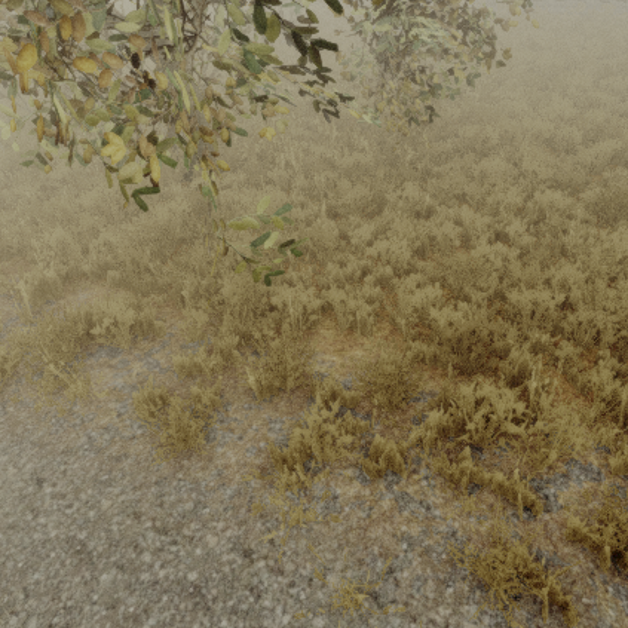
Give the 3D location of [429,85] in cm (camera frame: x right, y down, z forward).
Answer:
(187, -363, 737)

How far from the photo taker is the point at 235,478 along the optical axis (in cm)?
420

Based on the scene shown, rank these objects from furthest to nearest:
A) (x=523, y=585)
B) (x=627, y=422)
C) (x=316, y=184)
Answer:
(x=316, y=184), (x=627, y=422), (x=523, y=585)

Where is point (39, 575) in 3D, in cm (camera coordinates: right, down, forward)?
(-198, 192, 380)

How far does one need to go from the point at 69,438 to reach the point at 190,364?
1.24 meters

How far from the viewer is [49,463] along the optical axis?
15.0 ft

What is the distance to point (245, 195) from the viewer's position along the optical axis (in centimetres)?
808

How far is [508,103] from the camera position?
11071mm

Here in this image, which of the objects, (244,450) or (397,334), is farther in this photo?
(397,334)

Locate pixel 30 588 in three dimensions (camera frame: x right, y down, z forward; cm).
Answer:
(-200, 198, 374)

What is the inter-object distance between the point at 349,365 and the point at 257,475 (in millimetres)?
1600

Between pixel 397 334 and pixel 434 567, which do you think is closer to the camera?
pixel 434 567

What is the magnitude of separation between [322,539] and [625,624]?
2.18 m

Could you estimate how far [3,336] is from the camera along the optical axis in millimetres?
6042

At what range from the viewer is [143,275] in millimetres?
6620

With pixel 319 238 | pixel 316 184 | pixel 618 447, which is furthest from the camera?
pixel 316 184

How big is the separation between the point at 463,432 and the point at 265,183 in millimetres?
5991

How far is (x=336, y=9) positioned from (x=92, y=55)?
1.39 metres

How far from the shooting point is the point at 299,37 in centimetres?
306

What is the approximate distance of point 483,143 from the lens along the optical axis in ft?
29.1

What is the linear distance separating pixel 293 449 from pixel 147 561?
4.32ft

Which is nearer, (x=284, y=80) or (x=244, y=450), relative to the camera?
(x=244, y=450)

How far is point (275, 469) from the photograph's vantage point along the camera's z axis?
422 cm
